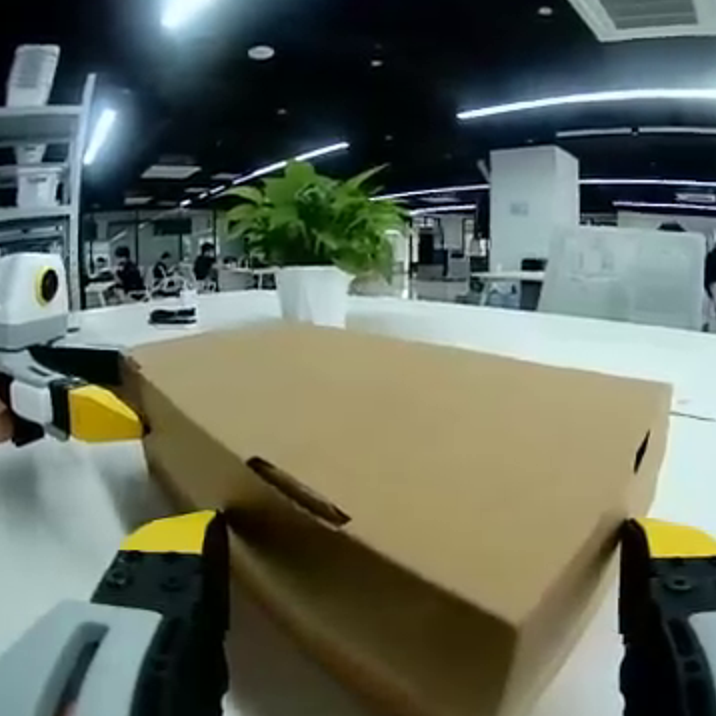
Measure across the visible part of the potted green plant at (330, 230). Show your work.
Actual size ≈ 24.5 cm
Edges: (273, 265), (383, 200)
Size in pixels = √((383 - 273)² + (265 - 200)²) = 128 px
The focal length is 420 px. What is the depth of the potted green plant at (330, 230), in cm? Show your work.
Depth = focal length · actual size / size in pixels = 420 · 24.5 / 128 = 80.4 cm
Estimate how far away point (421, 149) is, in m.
5.121
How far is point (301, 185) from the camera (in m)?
0.738
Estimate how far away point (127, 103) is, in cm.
302.1
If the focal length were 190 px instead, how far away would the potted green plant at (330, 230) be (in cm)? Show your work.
Depth = focal length · actual size / size in pixels = 190 · 24.5 / 128 = 36.4 cm
